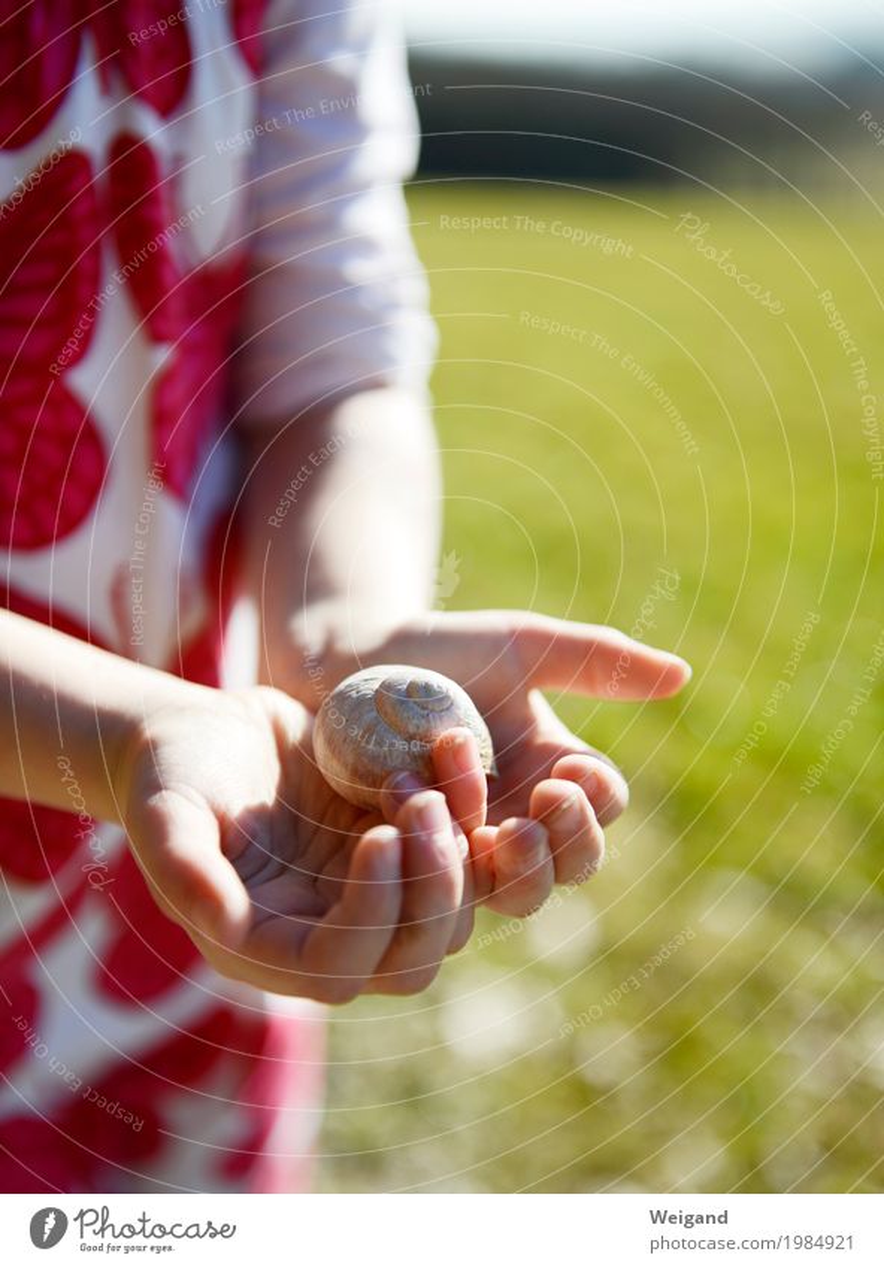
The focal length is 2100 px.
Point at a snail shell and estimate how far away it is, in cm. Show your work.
Location: (390, 729)
Edges: (315, 754), (471, 700)
Size in pixels = √((471 − 315)² + (754 − 700)²) = 165 px
Physical size ≈ 3.7 cm
Depth = focal length × physical size / size in pixels = 2100 × 3.7 / 165 = 47.1 cm
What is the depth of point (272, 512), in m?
0.53
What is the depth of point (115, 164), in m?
0.50
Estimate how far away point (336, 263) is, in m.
0.53
